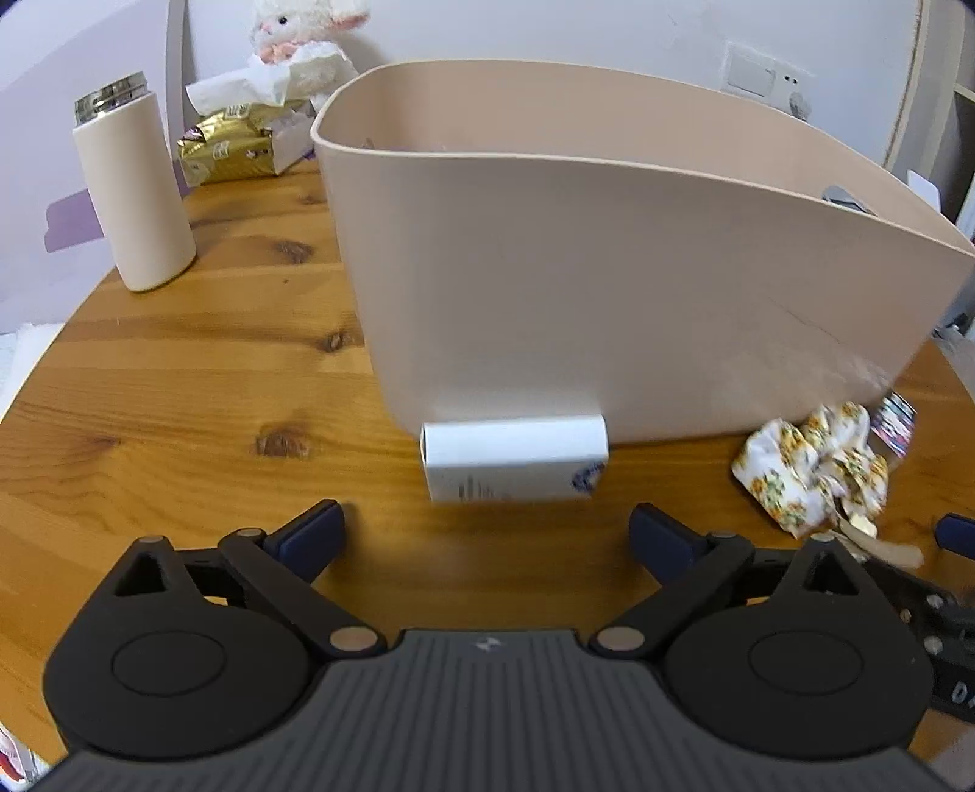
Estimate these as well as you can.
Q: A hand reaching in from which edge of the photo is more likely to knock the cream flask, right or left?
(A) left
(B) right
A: A
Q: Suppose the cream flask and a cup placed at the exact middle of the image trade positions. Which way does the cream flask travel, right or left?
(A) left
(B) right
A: B
